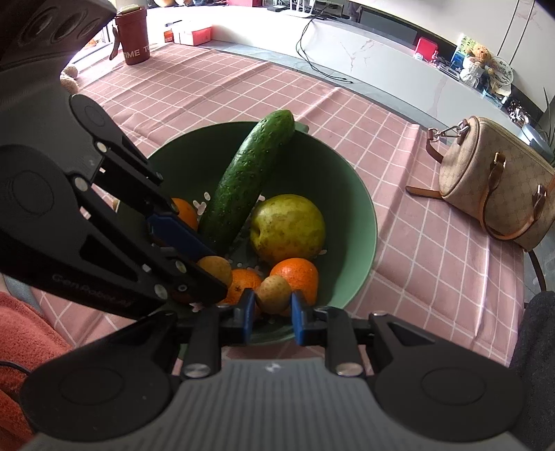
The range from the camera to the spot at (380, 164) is 333 millimeters.
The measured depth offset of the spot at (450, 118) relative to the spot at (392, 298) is 943 millimeters.
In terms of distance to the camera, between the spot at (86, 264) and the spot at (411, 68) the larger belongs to the spot at (411, 68).
